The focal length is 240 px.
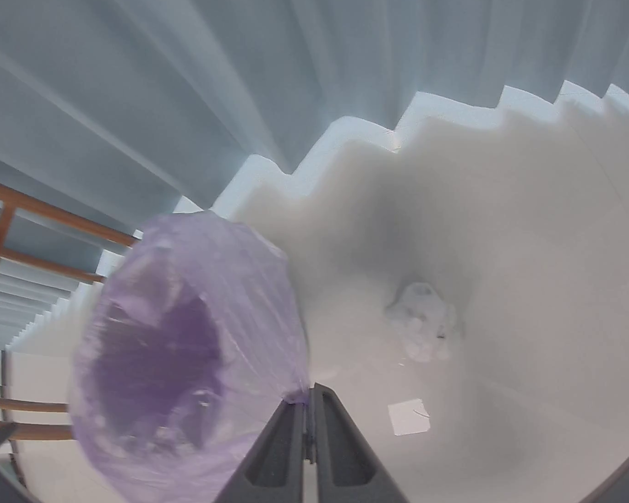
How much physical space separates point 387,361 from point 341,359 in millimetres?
74

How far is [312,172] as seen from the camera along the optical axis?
492 millimetres

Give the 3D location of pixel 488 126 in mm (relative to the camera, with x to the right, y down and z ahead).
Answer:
(366, -271, 406)

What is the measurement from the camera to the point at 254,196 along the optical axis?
51.0cm

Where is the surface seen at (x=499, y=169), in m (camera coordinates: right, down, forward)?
(0.348, -0.162, 0.372)

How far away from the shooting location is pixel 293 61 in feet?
1.10

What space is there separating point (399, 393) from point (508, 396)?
0.18 meters

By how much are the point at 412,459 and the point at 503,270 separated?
33.7 cm

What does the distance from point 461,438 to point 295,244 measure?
0.44m

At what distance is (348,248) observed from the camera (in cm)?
41.5

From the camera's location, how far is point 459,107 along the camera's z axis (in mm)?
435

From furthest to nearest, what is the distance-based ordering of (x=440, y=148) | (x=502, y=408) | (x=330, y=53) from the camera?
(x=440, y=148), (x=330, y=53), (x=502, y=408)

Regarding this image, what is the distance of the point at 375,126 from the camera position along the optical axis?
0.48 m

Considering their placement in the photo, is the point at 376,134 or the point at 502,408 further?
the point at 376,134

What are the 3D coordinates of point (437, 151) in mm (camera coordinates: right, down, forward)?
(241, -199, 422)

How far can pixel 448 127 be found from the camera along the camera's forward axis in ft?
1.42

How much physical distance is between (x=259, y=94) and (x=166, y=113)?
0.17 metres

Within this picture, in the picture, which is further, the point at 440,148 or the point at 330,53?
the point at 440,148

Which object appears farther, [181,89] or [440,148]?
[440,148]

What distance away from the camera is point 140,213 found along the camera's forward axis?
504 mm

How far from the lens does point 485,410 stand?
0.892 ft

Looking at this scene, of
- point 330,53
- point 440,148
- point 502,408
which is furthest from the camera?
point 440,148

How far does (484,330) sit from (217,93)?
21.84 inches
